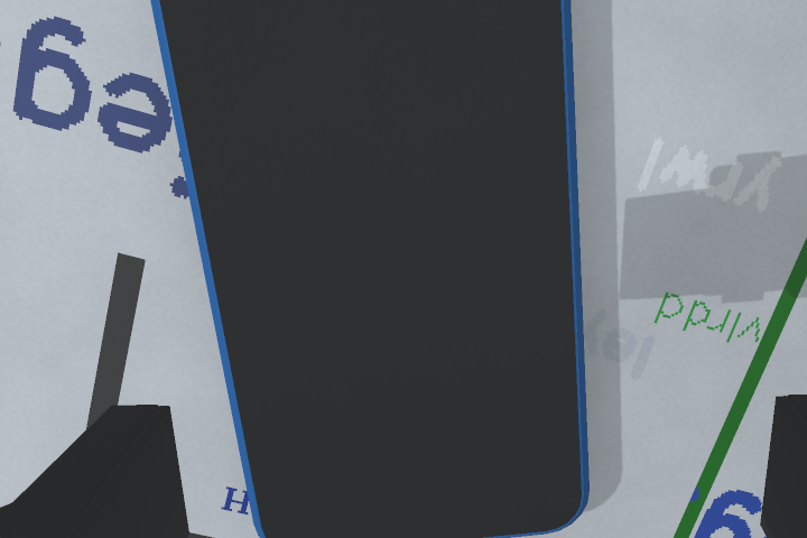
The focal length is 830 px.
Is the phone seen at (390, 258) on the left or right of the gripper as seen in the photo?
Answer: left
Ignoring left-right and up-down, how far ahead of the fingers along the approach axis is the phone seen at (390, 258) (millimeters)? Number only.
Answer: 56
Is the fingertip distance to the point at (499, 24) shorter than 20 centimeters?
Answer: yep
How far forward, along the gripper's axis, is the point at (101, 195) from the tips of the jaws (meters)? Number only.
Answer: 0.062
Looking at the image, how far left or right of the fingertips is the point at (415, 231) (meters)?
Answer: left by 0.010
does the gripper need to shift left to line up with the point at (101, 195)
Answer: yep
